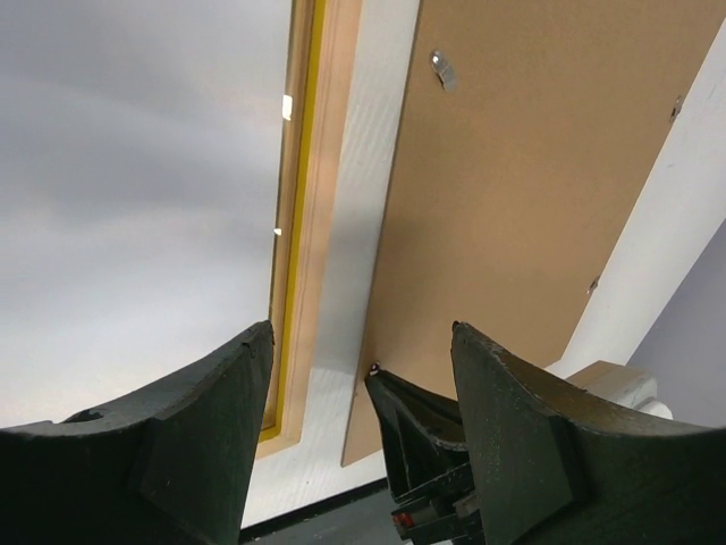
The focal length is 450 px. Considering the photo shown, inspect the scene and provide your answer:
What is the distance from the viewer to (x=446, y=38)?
0.207 metres

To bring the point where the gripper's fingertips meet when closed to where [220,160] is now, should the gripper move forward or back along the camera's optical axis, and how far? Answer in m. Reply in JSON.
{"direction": "forward", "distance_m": 0.029}

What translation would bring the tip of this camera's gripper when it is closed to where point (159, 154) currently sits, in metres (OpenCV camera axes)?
(-0.067, -0.063, 0.016)

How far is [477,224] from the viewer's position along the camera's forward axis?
29.3 centimetres

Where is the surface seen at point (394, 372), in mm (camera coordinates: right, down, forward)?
(33, 66, 329)

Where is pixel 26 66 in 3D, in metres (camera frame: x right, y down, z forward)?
(-0.093, -0.063, 0.133)

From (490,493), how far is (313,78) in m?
0.150

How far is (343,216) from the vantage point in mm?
230

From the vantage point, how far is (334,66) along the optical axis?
6.61 inches

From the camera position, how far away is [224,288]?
8.27 inches

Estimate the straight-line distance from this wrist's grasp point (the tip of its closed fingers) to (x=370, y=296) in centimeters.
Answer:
12.4

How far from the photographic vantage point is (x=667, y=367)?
0.711 metres

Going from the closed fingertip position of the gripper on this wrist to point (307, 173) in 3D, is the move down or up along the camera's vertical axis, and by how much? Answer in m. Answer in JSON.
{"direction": "up", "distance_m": 0.062}

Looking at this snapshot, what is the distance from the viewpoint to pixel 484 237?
30.5cm

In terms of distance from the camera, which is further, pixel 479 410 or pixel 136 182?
pixel 136 182

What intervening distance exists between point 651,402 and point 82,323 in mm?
227

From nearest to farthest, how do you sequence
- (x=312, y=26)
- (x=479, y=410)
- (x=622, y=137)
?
(x=479, y=410), (x=312, y=26), (x=622, y=137)

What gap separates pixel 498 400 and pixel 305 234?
0.417 feet

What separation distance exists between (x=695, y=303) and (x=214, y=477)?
81.5 cm

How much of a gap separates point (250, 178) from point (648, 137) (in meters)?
0.348

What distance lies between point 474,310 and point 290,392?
16.4 cm

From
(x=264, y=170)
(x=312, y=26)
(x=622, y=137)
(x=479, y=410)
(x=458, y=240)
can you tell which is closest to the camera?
(x=479, y=410)

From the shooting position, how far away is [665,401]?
0.716 meters

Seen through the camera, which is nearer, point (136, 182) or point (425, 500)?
point (136, 182)

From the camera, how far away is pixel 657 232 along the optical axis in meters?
0.488

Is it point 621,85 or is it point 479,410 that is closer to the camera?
point 479,410

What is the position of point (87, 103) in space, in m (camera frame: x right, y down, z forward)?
(-0.083, -0.057, 0.146)
